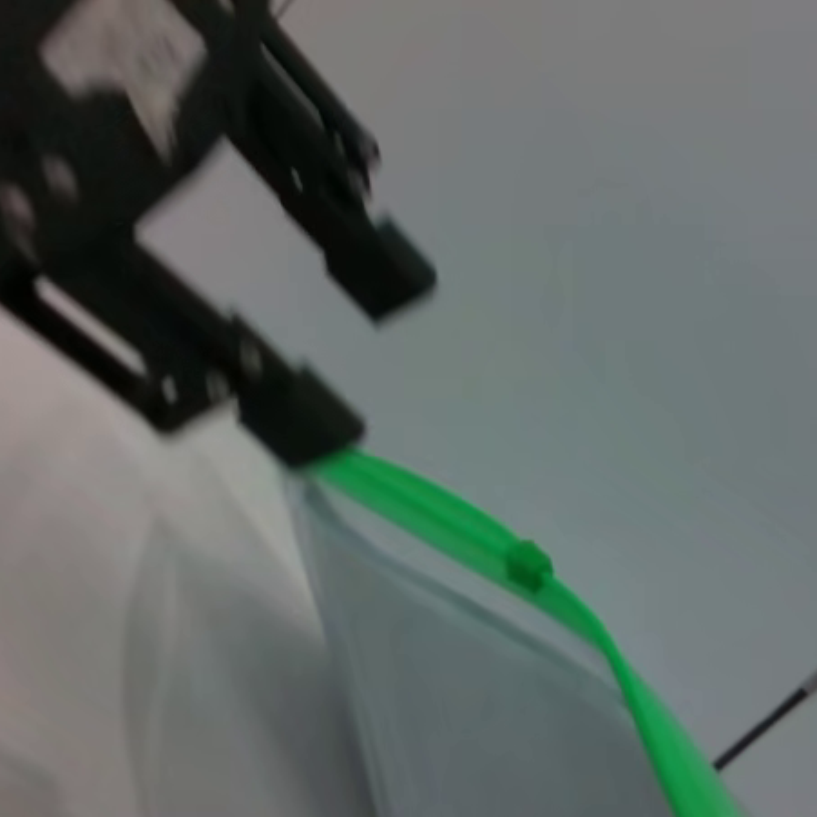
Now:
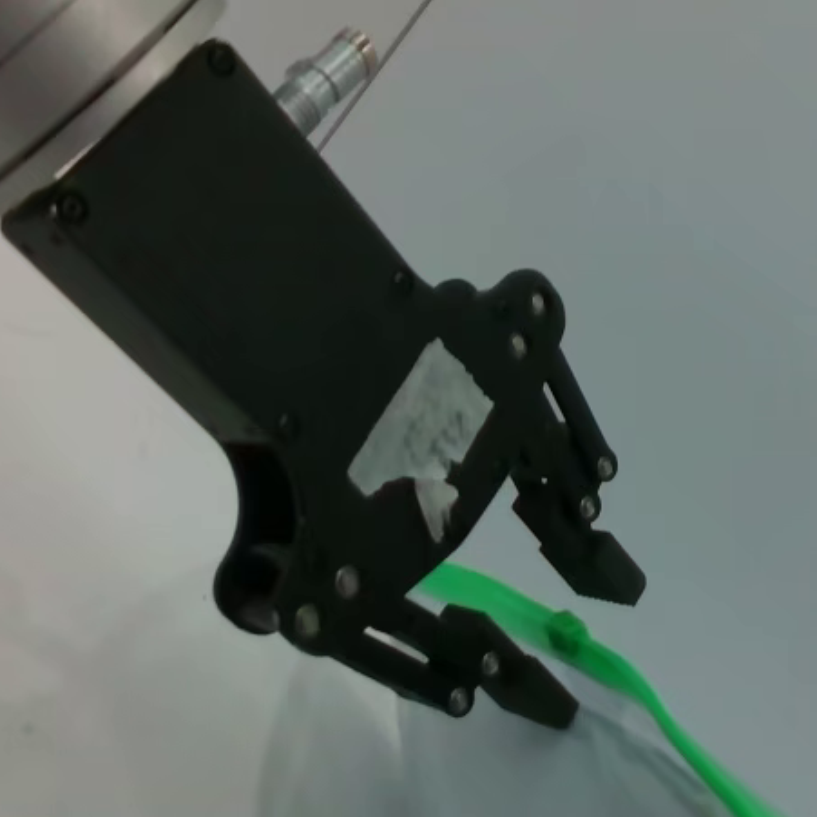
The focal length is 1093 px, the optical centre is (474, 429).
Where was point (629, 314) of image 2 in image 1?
[560, 213]
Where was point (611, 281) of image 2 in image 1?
[542, 181]
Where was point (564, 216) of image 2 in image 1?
[495, 115]
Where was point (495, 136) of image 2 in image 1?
[425, 33]
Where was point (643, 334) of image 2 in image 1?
[574, 233]
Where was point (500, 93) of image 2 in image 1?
out of view
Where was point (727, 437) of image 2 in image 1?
[655, 335]
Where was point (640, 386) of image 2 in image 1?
[571, 286]
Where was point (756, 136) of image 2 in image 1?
[684, 30]
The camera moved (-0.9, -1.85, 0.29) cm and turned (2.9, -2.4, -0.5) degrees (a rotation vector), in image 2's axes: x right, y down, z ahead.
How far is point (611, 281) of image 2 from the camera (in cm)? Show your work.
Match in image 1: (542, 181)
Lens distortion: small
Without the rotation = (542, 181) rotated by (-2.9, 2.4, 0.5) degrees = (589, 239)
Parallax in y = 239 - 281 = -42 px
Pixels from centre = 239 - 429 = -190 px
Depth = (focal length * move down - pixels from centre * move ahead) / parallax = (1093 * (-1.85) - (-190) * 0.29) / (-42) = (-2022.05 - (-55.1)) / (-42) = -1966.95 / (-42) = 46.8 cm
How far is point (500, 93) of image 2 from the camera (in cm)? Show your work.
Match in image 1: out of view, so can't triangulate
Depth by eye ~ 49.2 cm
